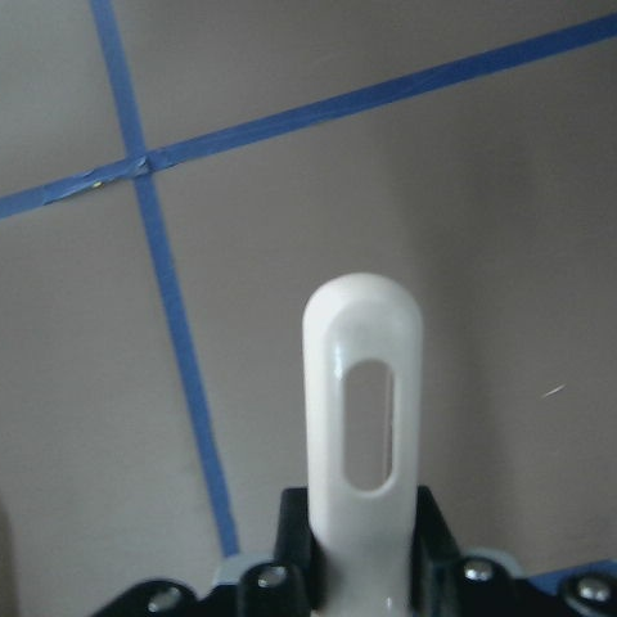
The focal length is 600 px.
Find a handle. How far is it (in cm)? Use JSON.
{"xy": [363, 318], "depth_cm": 12.9}
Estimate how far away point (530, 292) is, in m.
0.27
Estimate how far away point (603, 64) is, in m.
0.27
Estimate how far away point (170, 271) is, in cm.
28.7
